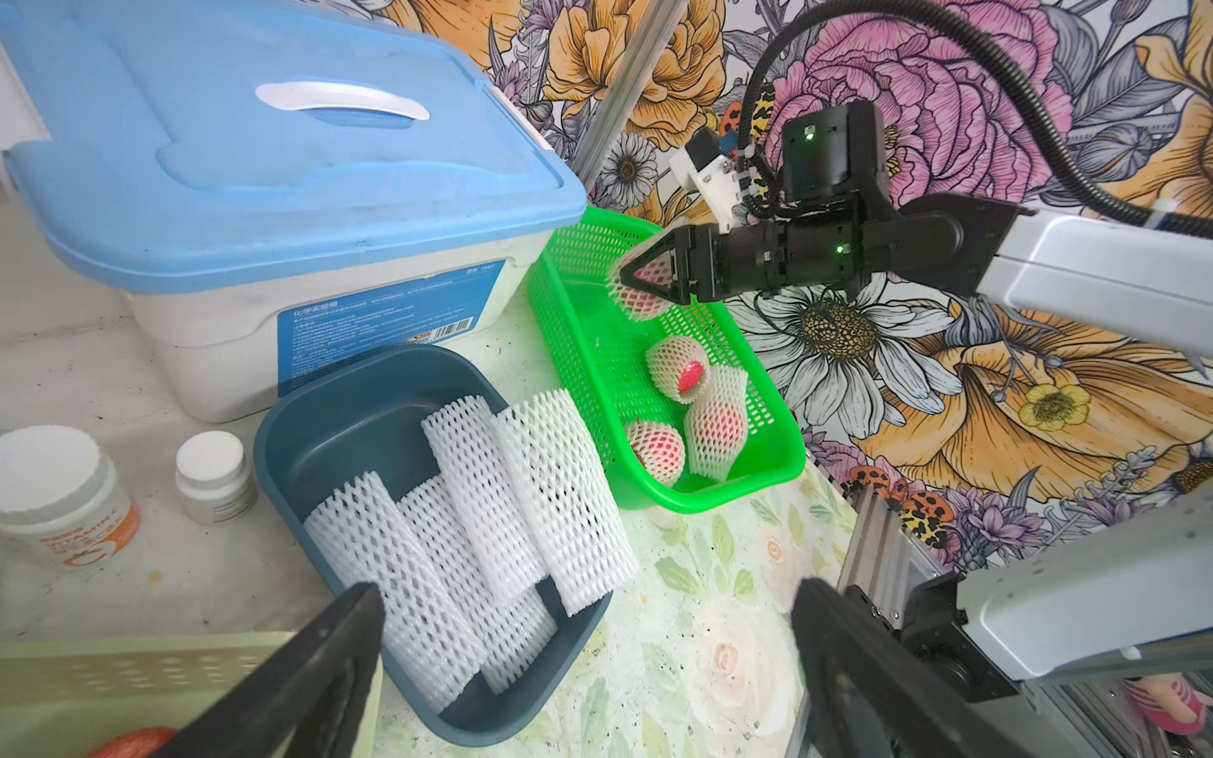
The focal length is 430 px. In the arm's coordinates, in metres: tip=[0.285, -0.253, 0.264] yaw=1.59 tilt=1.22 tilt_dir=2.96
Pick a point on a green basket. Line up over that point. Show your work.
Green basket: pixel (579, 335)
Where the gripper would land: (420, 692)
Offset right in the image ≈ 0.075 m
Offset up in the image ≈ 0.258 m
Image right, in the arm's axes = (cos(yaw), sin(yaw)) = (cos(1.59), sin(1.59)) = (-0.019, 1.000)
Image up, in the arm's axes = (-sin(yaw), cos(yaw)) = (-1.000, -0.019)
Move = offset right × image right + offset up × image up = 0.075 × (-0.019, 1.000) + 0.258 × (-1.000, -0.019) = (-0.259, 0.070) m
New position = tip + move = (0.285, -0.253) + (-0.259, 0.070) = (0.026, -0.183) m
Length of the move = √((-0.259)² + 0.070²) = 0.268 m
Lined up to begin with (within 0.02 m)? 0.268 ≥ 0.02, so no
